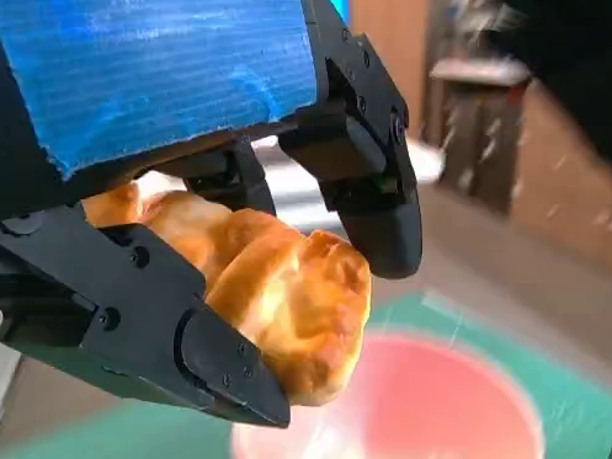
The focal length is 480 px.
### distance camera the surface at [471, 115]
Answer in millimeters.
around 3110 mm

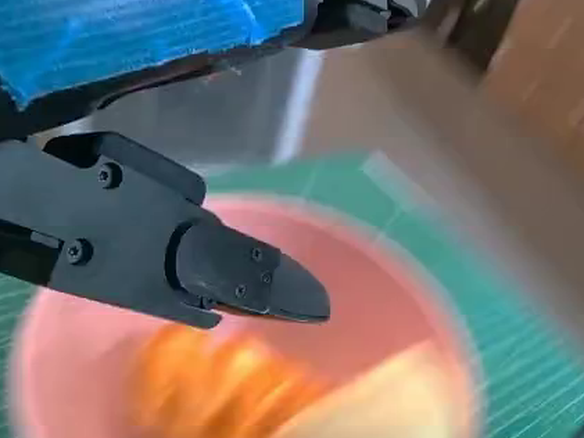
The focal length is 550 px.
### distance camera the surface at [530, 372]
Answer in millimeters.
around 399 mm

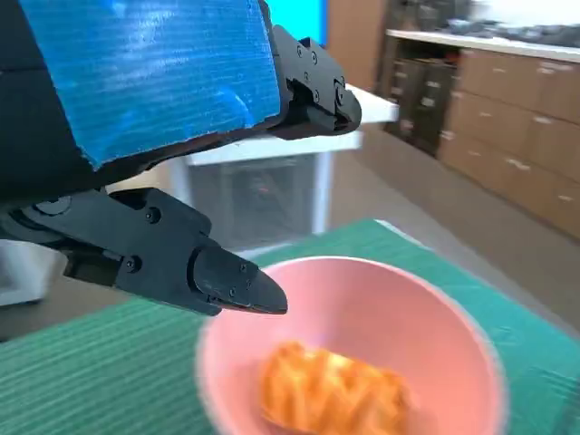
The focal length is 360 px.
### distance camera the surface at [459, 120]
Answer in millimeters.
around 2559 mm

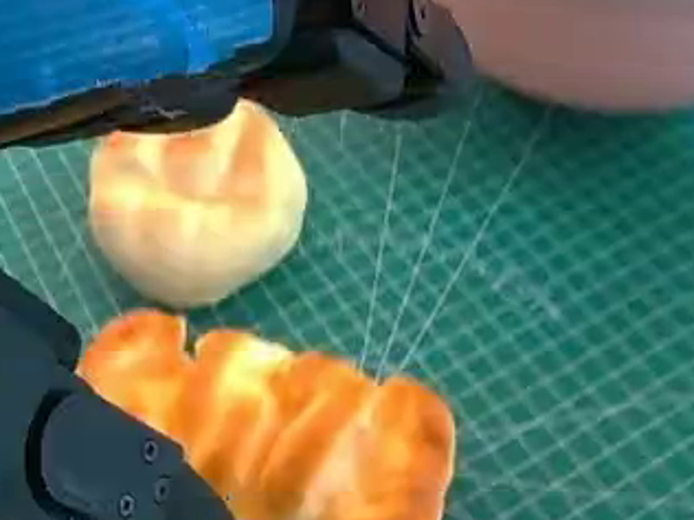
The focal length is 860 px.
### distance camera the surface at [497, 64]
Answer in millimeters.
around 310 mm

